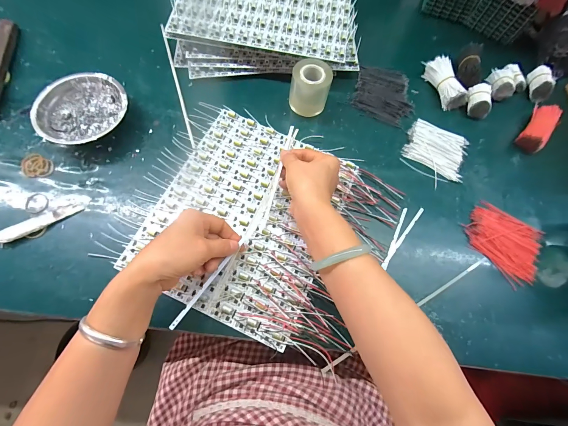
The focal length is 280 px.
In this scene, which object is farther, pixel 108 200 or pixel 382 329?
pixel 108 200

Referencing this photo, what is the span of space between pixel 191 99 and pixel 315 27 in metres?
0.240

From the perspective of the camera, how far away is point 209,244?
0.303 meters

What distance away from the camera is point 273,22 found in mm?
461

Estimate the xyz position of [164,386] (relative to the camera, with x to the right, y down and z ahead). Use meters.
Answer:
(-0.174, 0.251, 0.402)

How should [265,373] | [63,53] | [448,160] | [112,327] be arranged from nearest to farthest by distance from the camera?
1. [112,327]
2. [265,373]
3. [448,160]
4. [63,53]

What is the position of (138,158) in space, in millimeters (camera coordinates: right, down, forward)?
(-223, -84, 425)

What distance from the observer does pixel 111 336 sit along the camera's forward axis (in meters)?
0.266

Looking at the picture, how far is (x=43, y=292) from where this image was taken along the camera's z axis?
363 mm

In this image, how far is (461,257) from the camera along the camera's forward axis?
396 mm

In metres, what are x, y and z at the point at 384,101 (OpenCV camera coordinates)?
(0.177, -0.195, 0.487)

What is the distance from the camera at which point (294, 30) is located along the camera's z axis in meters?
0.459

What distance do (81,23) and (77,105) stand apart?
0.242 m

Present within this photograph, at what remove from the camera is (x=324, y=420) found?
0.335 metres

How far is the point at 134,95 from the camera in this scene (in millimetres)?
466

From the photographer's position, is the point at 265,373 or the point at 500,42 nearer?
the point at 265,373

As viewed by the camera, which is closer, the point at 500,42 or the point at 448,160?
the point at 448,160

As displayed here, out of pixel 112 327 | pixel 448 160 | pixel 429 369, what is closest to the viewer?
pixel 429 369

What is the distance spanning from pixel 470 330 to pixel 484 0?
1.962ft

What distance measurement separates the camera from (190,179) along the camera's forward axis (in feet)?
1.356

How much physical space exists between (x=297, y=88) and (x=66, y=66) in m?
0.406

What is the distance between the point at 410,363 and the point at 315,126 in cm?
36.3

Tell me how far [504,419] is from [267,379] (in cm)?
42.9
